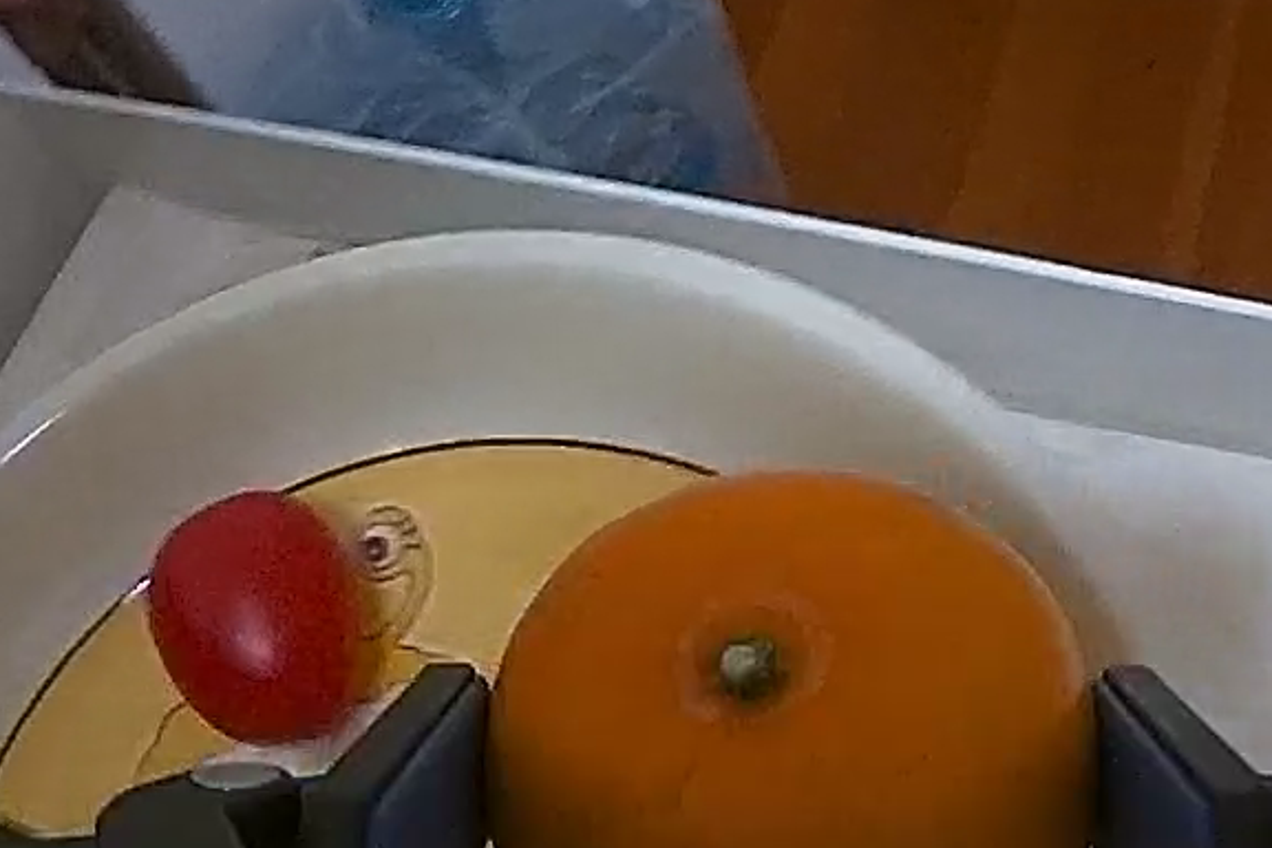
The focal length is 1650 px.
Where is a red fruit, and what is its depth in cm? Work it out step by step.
Location: (259, 610)
Edges: (221, 499), (302, 740)
Size in pixels = √((302 − 221)² + (740 − 499)²) = 254 px
Physical size ≈ 3.5 cm
Distance from the camera = focal length × physical size ÷ size in pixels = 1650 × 3.5 ÷ 254 = 22.7 cm
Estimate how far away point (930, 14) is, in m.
1.311
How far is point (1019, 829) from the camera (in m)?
0.121
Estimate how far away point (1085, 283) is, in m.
0.203
